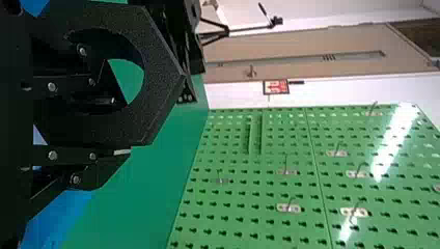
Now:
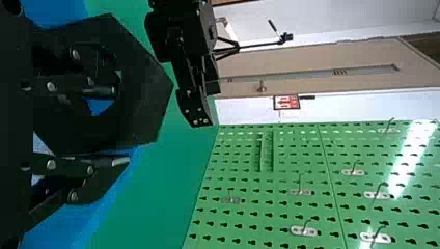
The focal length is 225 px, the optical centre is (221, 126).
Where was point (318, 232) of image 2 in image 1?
[301, 209]
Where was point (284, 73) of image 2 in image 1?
[275, 58]
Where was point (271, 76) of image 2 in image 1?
[261, 61]
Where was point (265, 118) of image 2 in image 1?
[254, 103]
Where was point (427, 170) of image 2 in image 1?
[404, 151]
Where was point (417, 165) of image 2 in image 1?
[396, 146]
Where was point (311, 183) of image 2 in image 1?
[297, 163]
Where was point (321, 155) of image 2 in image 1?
[307, 137]
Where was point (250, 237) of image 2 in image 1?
[238, 214]
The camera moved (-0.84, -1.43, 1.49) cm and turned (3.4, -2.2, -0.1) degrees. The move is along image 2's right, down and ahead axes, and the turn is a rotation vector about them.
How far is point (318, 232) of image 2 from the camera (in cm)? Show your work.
In image 1: (301, 209)
Lens distortion: small
Without the rotation = (301, 209) rotated by (-3.4, 2.2, 0.1) degrees = (313, 226)
Disparity in y = 226 - 232 = -6 px, too small to triangulate
Depth by eye ≈ 70.0 cm
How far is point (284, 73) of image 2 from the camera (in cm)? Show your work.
In image 1: (275, 58)
Lens distortion: small
Without the rotation = (275, 58) rotated by (-3.4, 2.2, 0.1) degrees = (283, 72)
Disparity in x = 283 - 284 = -1 px, too small to triangulate
Depth by eye ≈ 193.2 cm
